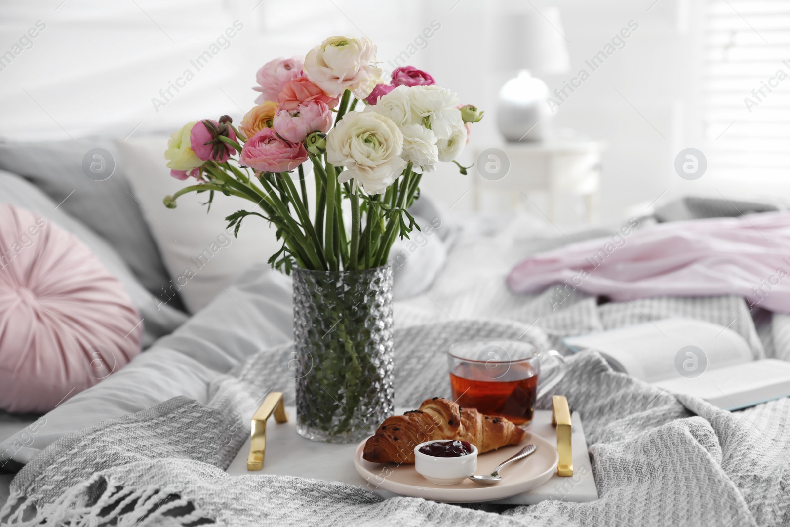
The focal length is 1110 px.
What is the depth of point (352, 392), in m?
1.202
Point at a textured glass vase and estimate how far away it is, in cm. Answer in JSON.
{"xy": [343, 352], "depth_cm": 119.3}
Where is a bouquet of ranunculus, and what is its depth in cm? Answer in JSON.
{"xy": [333, 150], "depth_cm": 107.1}
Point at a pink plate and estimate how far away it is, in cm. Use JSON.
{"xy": [468, 487], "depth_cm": 109.4}
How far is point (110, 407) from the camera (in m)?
1.252
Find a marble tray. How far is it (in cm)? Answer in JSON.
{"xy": [344, 470], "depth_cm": 116.7}
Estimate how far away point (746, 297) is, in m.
1.776
